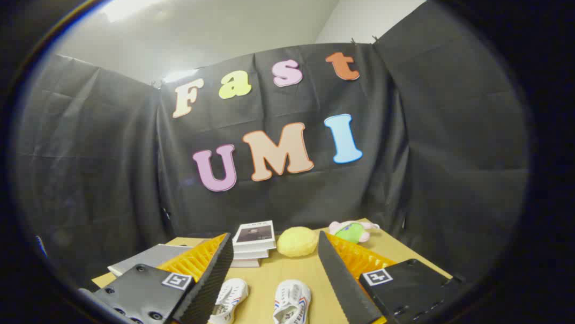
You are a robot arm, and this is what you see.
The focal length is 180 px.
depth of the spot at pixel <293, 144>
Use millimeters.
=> 1040 millimeters
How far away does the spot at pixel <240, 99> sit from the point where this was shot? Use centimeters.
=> 110.2 centimeters
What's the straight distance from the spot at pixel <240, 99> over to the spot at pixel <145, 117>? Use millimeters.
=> 781 millimeters
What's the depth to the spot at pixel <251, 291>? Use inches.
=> 15.1 inches
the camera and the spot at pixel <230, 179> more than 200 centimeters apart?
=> nope
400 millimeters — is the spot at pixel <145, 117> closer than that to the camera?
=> nope
